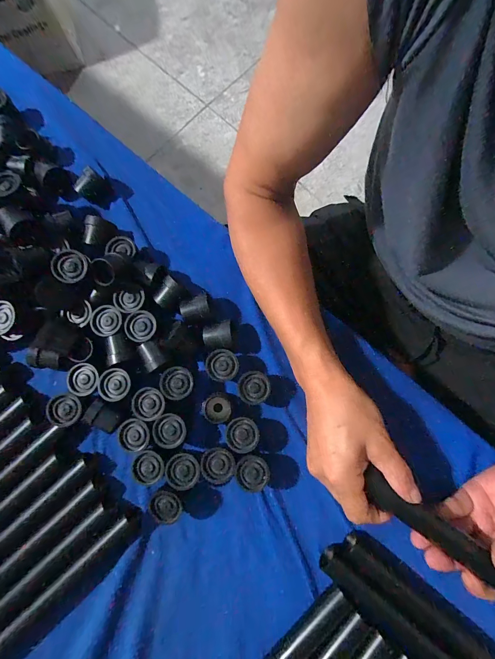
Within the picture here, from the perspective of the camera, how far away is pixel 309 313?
11.81 inches

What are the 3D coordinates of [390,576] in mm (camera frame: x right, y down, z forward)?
(145, 250, 303)

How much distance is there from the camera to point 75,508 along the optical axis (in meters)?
0.32

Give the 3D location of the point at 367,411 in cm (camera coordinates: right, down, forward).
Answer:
(10.8, 7.4, 26.9)

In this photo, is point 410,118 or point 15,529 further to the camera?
point 15,529

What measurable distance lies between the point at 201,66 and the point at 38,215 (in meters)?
1.23

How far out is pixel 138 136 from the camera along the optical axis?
3.540ft

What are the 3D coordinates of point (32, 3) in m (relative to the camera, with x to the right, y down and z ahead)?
(-0.631, -0.958, 0.880)

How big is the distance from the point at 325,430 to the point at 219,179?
113.4 cm

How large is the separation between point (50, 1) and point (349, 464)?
145.4 cm

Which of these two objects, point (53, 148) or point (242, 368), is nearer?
point (242, 368)

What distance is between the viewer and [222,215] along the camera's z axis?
4.041 feet

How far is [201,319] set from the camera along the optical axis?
34.5 centimetres

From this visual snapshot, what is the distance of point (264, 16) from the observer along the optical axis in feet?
4.04

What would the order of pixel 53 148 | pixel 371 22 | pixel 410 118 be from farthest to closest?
1. pixel 53 148
2. pixel 410 118
3. pixel 371 22

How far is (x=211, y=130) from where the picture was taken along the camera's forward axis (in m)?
1.14

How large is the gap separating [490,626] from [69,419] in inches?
19.00

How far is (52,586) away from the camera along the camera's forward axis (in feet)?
1.02

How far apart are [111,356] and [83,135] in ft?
0.96

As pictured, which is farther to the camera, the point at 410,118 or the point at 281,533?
the point at 281,533

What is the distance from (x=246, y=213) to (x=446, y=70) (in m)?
0.18

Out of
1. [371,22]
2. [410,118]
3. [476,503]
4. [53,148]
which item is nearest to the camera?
[371,22]

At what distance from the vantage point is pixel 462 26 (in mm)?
147
